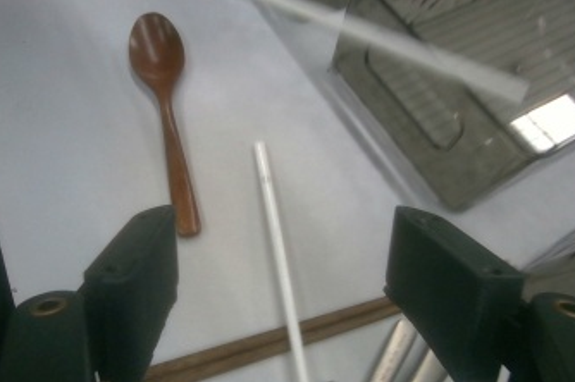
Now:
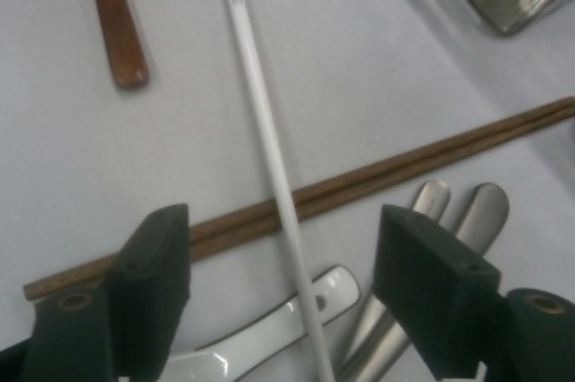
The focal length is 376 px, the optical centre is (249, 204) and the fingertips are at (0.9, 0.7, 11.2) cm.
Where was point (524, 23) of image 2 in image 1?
[470, 203]
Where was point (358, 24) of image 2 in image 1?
[352, 198]
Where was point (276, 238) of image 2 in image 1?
[286, 357]
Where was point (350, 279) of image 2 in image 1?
out of view
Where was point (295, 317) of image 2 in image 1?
out of view
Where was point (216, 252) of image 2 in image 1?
[241, 365]
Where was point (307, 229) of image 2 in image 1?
[310, 351]
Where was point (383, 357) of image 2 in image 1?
out of view
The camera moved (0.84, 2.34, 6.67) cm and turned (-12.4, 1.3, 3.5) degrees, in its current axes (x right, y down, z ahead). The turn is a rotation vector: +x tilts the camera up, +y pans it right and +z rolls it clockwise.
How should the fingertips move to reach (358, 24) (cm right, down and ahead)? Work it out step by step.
In image 1: (352, 198)
Lens distortion: small
Without the rotation = (352, 198) rotated by (12.4, -1.3, -3.5) degrees = (343, 109)
Disparity in y = 109 - 24 = 85 px
Pixels from centre = 109 - 204 = -95 px
Depth = (focal length * move down - pixels from centre * move ahead) / disparity = (376 * 2.34 - (-95) * 6.67) / 85 = (879.84 - (-633.65)) / 85 = 1513.49 / 85 = 17.8 cm
Right of the camera = (x - centre x) * depth / focal length = (358 - 249) * 17.8 / 376 = 5.2 cm
Down from the camera = (y - centre y) * depth / focal length = (24 - 204) * 17.8 / 376 = -8.5 cm
Offset = (right, down, depth) - fingertips = (5.2, -8.5, 17.8) - (0.9, 0.7, 11.2) = (4.3, -9.2, 6.6) cm
Between the fingers? no
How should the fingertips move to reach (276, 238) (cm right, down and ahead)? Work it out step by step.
In image 1: (286, 357)
Lens distortion: small
Without the rotation = (286, 357) rotated by (12.4, -1.3, -3.5) degrees = (282, 266)
Disparity in y = 266 - 238 = 28 px
Pixels from centre = 266 - 204 = 62 px
Depth = (focal length * move down - pixels from centre * move ahead) / disparity = (376 * 2.34 - 62 * 6.67) / 28 = (879.84 - 413.54) / 28 = 466.3 / 28 = 16.7 cm
Right of the camera = (x - centre x) * depth / focal length = (276 - 249) * 16.7 / 376 = 1.2 cm
Down from the camera = (y - centre y) * depth / focal length = (238 - 204) * 16.7 / 376 = 1.5 cm
Offset = (right, down, depth) - fingertips = (1.2, 1.5, 16.7) - (0.9, 0.7, 11.2) = (0.3, 0.8, 5.5) cm
Between the fingers? no
